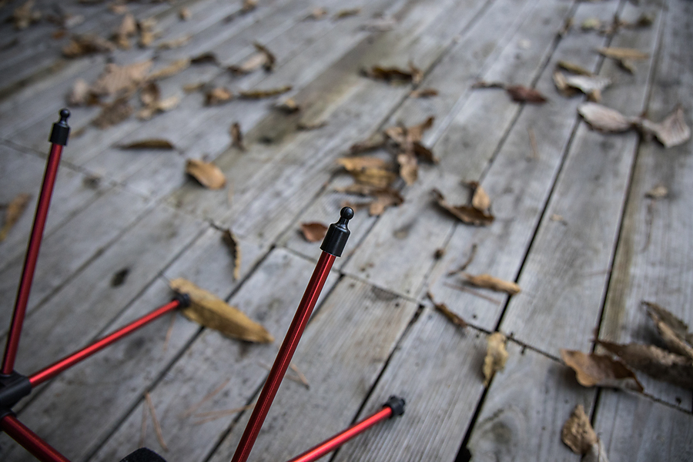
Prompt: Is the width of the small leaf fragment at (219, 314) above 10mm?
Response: Yes

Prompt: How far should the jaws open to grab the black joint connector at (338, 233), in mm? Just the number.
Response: 16

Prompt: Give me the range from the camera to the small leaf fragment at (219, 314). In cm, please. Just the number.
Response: 70.8

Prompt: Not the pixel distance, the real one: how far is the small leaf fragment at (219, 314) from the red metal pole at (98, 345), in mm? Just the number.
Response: 138

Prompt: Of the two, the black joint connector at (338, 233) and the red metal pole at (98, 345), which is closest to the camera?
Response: black joint connector

